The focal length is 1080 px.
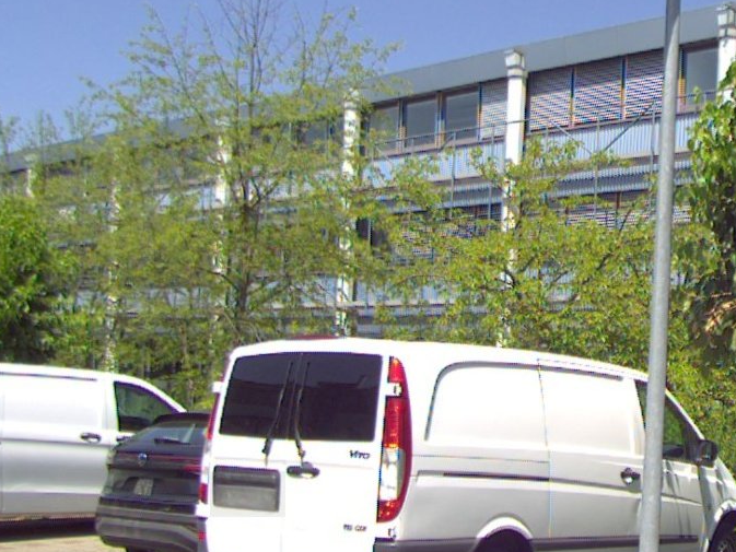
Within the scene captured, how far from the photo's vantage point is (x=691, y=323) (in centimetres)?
698

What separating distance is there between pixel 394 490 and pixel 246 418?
4.14 ft

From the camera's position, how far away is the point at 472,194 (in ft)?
93.8

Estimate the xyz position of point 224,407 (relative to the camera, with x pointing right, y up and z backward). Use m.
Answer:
(-0.86, -0.78, -6.84)

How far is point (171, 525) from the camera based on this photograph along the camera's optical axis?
8.74m

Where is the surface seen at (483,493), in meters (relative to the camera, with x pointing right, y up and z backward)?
(0.70, -1.27, -6.48)

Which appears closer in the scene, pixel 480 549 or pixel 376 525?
pixel 376 525

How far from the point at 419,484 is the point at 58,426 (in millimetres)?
7565

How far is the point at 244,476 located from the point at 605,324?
30.4 feet

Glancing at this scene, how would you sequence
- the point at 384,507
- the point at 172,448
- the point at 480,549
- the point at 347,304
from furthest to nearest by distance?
the point at 347,304 → the point at 172,448 → the point at 480,549 → the point at 384,507

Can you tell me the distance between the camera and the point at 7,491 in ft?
40.3

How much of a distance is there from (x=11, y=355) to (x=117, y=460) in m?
3.96

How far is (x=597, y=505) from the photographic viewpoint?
7.29 metres

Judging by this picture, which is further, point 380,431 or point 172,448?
point 172,448

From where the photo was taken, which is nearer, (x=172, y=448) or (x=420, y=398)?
(x=420, y=398)

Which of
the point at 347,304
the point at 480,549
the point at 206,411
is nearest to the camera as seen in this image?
the point at 480,549

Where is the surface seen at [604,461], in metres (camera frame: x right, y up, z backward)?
(1.66, -1.25, -7.42)

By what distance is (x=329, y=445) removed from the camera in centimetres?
619

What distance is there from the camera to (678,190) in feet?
22.2

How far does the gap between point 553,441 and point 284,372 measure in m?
1.80

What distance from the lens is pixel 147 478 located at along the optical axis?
9.00 m

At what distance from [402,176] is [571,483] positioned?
8692mm

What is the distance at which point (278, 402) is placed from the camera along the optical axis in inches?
259
